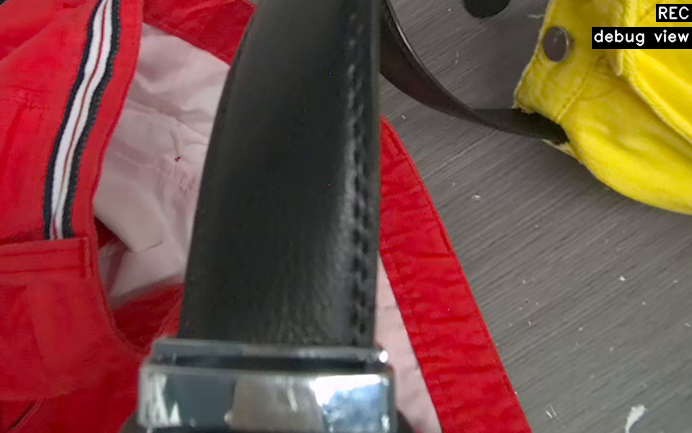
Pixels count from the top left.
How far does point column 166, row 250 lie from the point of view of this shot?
26.6 cm

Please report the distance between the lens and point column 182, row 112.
26.6 cm

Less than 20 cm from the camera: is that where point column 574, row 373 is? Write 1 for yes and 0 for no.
0

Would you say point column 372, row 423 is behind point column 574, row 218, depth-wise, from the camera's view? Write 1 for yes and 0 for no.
0

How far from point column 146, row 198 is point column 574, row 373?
24.3 cm

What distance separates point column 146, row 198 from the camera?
26.9 cm

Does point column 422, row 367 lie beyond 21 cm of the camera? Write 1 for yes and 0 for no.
1

